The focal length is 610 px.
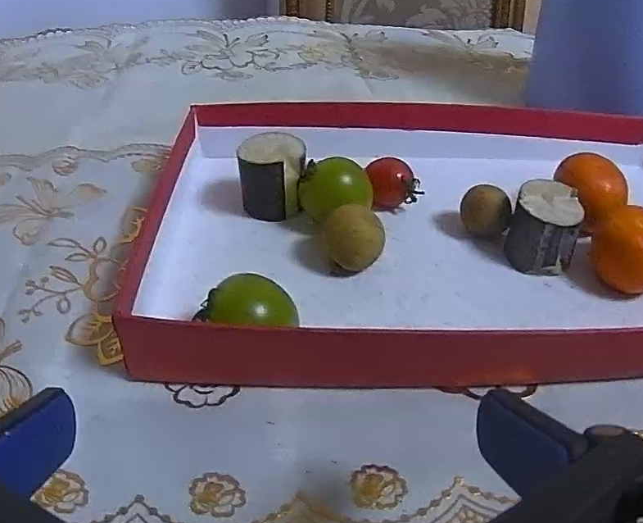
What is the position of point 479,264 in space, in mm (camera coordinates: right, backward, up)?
(76, -289, -2)

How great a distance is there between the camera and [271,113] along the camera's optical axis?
35.6cm

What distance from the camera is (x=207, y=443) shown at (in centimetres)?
20.5

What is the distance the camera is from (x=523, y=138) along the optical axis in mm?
366

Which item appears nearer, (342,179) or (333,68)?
(342,179)

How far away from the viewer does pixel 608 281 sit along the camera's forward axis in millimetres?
271

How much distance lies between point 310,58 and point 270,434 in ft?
1.32

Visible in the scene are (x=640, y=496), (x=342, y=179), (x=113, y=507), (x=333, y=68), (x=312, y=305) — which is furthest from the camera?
(x=333, y=68)

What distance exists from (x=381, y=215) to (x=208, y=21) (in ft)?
1.34

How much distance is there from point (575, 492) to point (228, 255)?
229 mm

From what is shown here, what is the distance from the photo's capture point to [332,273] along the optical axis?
279mm

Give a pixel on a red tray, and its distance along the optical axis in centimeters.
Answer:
[459,357], 21.3 centimeters

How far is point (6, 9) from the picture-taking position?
0.80 metres

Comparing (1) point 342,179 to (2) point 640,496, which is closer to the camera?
(2) point 640,496

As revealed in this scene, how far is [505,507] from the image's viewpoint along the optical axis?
186mm

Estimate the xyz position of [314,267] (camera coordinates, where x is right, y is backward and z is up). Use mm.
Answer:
(-3, -283, -3)

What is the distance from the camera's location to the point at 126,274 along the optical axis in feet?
0.74

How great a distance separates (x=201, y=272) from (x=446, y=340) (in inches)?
4.90
